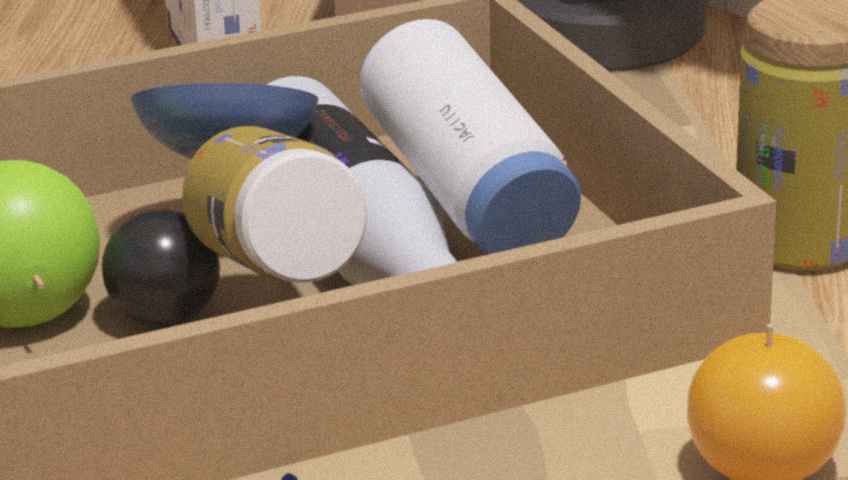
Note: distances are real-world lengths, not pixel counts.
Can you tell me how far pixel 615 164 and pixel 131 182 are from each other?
0.264 meters

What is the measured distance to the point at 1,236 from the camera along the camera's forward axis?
1090 millimetres

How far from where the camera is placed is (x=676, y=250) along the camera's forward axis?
1067 millimetres

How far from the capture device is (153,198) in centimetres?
125.9

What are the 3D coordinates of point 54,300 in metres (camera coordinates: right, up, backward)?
(-0.174, -0.029, -1.111)

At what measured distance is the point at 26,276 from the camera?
109.7cm

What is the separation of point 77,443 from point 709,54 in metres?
0.577

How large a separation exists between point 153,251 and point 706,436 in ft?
0.925

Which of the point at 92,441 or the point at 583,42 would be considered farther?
the point at 583,42

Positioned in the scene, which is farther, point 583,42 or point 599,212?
point 583,42

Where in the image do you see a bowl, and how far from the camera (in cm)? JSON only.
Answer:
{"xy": [219, 111], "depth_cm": 113.3}

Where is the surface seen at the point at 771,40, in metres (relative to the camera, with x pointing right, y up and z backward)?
(0.166, 0.095, -1.125)

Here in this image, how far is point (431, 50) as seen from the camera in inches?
45.85

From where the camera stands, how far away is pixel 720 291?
1087 millimetres

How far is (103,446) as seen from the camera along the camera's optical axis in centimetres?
98.7

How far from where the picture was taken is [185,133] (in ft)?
3.755

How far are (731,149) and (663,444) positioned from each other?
30.8cm
